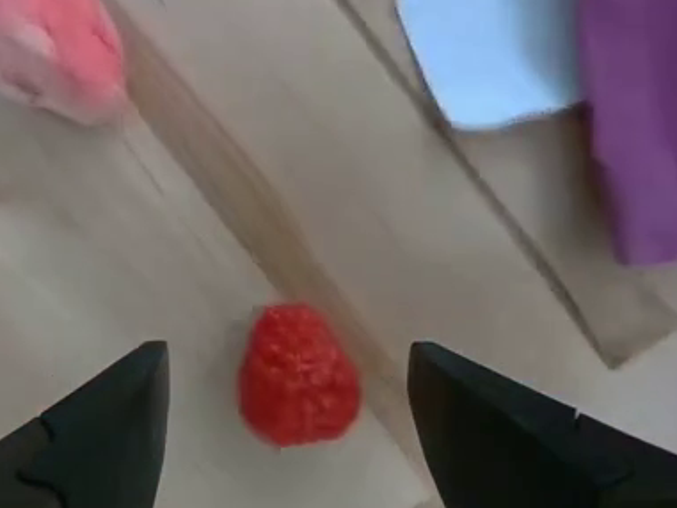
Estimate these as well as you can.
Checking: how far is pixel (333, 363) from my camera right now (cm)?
10.7 cm
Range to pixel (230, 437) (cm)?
11.9 cm
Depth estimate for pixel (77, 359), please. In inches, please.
4.6 in
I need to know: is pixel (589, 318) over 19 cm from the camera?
No
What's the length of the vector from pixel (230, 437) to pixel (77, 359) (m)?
0.037 m
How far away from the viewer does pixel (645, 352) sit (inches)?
4.9 in
